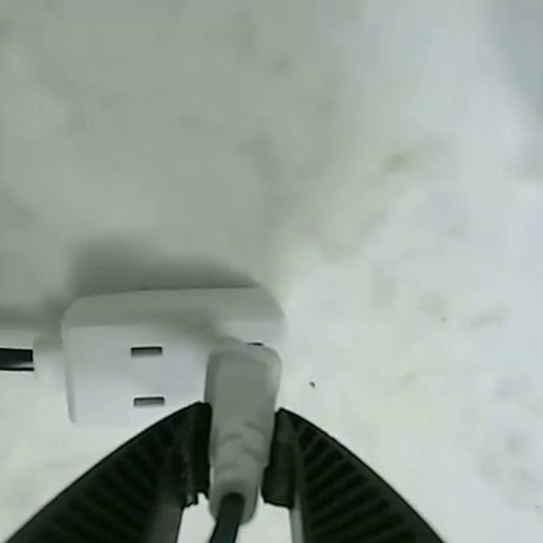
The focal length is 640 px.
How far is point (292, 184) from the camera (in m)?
0.15
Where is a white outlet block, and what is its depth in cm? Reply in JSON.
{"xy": [164, 371], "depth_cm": 14.3}
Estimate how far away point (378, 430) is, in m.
0.17
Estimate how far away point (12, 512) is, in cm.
16.5
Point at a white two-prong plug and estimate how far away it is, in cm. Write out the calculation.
Location: (243, 385)
Opposite edges: (226, 496), (247, 344)
Span in pixels = √((247 − 226)² + (496 − 344)²) = 153 px
Physical span ≈ 2.9 cm
Depth = focal length × physical span / span in pixels = 640 × 2.9 / 153 = 12.1 cm
